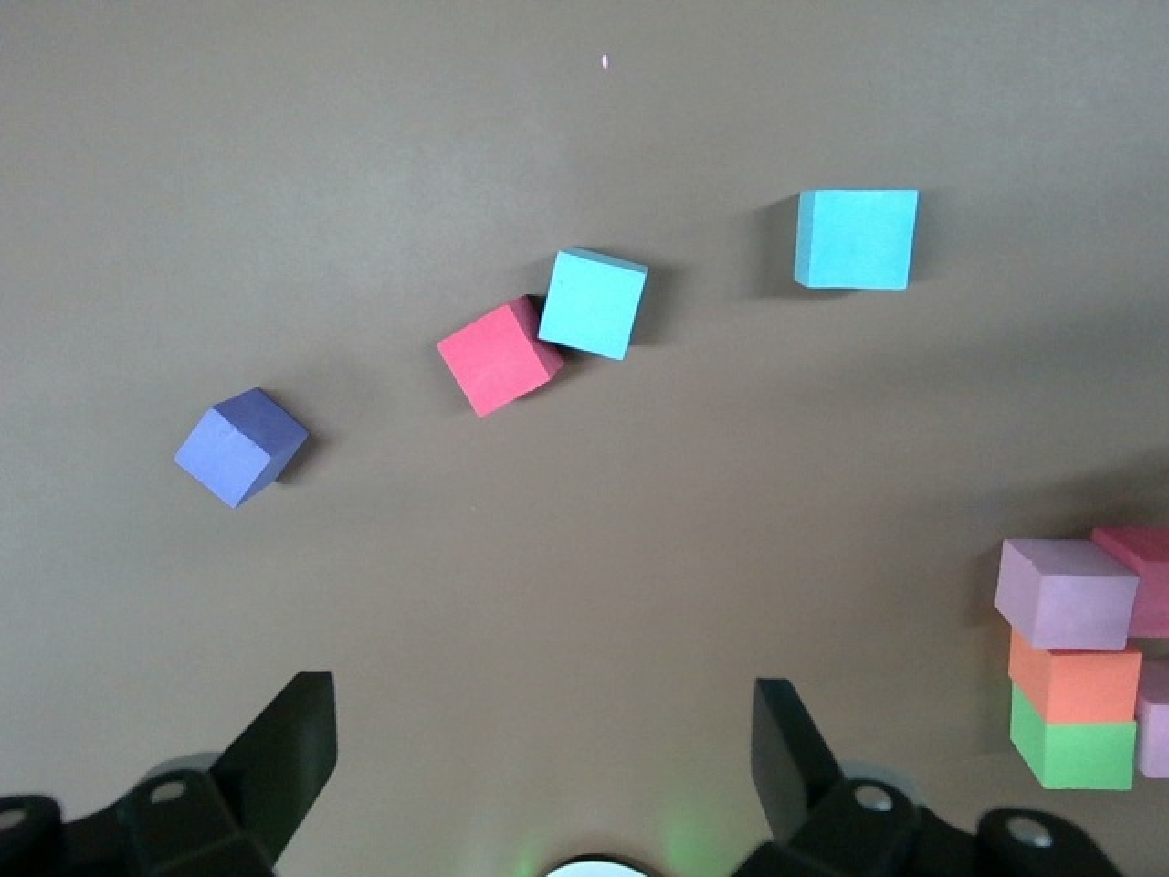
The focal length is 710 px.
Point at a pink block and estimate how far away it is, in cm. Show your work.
Position in the image: (497, 357)
Edge pixels: (457, 381), (535, 337)
Size in pixels = √((535 - 457)² + (381 - 337)²) = 90 px
Real size ≈ 6.3 cm
Distance from the camera = focal length × real size / size in pixels = 710 × 6.3 / 90 = 49.7 cm
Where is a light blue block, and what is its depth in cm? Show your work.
Position in the image: (853, 236)
Edge pixels: (854, 287), (857, 190)
Size in pixels = √((857 - 854)² + (287 - 190)²) = 97 px
Real size ≈ 5.8 cm
Distance from the camera = focal length × real size / size in pixels = 710 × 5.8 / 97 = 42.5 cm
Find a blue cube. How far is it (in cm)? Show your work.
Position in the image: (245, 439)
Edge pixels: (207, 486), (275, 404)
Size in pixels = √((275 - 207)² + (486 - 404)²) = 107 px
Real size ≈ 8.1 cm
Distance from the camera = focal length × real size / size in pixels = 710 × 8.1 / 107 = 53.7 cm
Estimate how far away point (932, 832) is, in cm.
10.3
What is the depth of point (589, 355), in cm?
53.8
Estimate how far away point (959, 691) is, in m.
0.590
